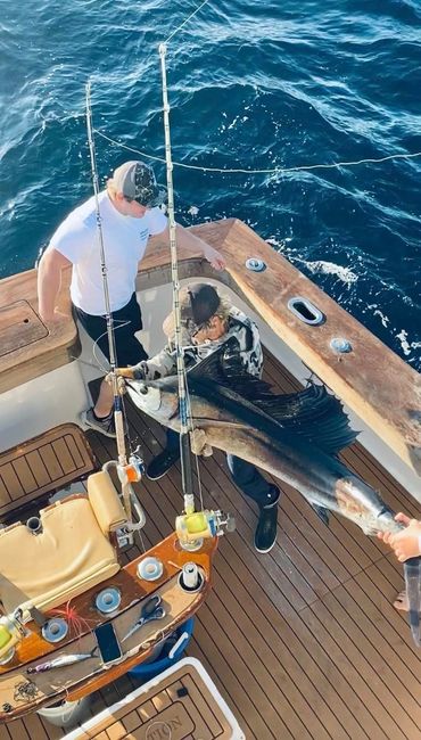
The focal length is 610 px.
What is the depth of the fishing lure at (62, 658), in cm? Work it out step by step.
Endpoints: (26, 670), (98, 652)
Real size ≈ 35.0 cm
Apparent size = sqrt((98 - 26)^2 + (670 - 652)^2) = 74 px
Depth = focal length * real size / apparent size = 610 * 35.0 / 74 = 288.5 cm
